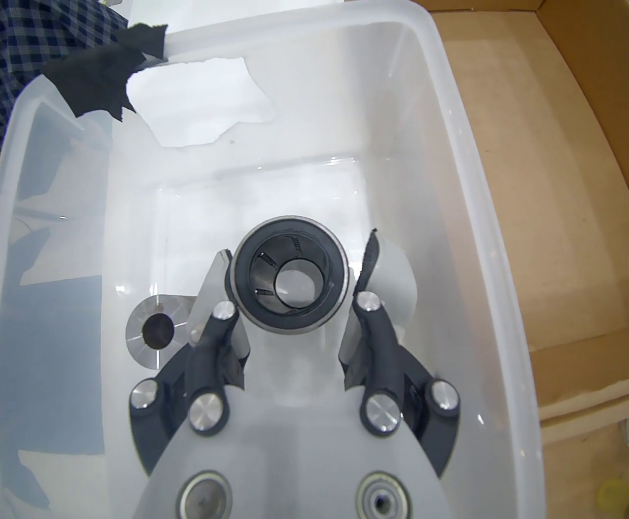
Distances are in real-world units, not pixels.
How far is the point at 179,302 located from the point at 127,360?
0.093 m

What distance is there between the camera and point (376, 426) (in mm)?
53

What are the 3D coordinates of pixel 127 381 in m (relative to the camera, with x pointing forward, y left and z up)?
(0.165, 0.130, -0.097)

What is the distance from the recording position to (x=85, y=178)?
19.4cm

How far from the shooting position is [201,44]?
10.1cm

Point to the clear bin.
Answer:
[443,147]

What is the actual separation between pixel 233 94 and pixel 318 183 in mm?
84

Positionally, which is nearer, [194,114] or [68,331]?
[194,114]

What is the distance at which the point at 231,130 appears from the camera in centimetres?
15.1

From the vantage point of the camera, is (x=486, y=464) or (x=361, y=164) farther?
(x=361, y=164)

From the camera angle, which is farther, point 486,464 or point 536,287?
point 536,287

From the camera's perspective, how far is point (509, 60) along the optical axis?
19.1 cm

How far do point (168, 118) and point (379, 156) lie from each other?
0.133 m

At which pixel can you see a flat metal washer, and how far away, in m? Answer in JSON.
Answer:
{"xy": [157, 331], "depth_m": 0.124}

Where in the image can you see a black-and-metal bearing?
(260,305)

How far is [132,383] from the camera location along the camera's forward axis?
0.541ft

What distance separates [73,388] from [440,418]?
9.61 inches

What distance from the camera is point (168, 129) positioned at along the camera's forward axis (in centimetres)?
14.3

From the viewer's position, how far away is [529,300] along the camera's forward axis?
0.499 ft

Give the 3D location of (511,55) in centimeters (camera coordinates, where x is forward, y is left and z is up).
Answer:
(19.2, -19.1, 17.8)
